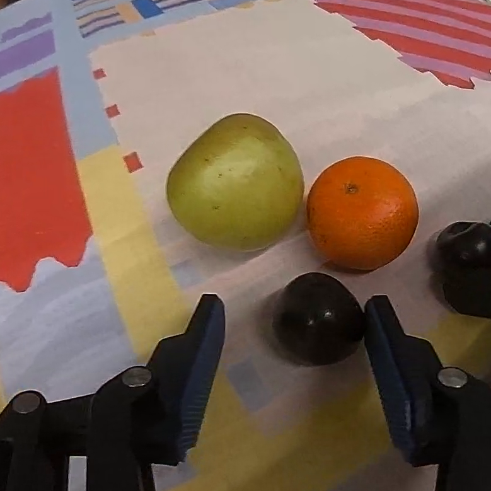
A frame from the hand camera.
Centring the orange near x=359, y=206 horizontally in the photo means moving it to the left.
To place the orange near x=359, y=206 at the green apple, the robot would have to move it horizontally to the left in the image.
